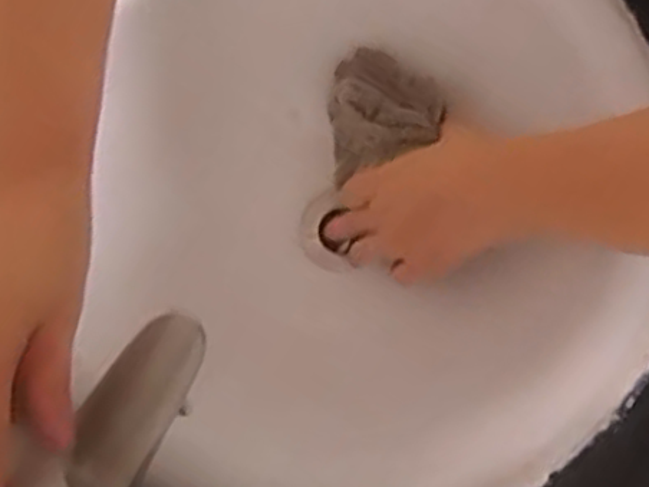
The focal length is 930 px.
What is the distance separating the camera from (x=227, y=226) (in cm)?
66.8

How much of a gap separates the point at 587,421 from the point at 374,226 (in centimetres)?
18.6

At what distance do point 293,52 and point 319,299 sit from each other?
17.8 cm

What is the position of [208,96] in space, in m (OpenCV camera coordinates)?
(-0.080, -0.104, 0.656)

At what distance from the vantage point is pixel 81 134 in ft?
1.223

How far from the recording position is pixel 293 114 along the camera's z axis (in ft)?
2.213

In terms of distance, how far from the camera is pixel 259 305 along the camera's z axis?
2.181 ft

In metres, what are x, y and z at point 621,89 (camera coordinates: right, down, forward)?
(0.188, -0.098, 0.573)

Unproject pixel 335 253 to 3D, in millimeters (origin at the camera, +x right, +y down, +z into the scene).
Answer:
(10, 6, 680)

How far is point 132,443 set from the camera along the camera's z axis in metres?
0.452

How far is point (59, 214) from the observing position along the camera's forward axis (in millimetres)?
374

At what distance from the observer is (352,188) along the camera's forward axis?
2.021 ft

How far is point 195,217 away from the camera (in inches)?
26.04

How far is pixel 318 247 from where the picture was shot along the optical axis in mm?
678
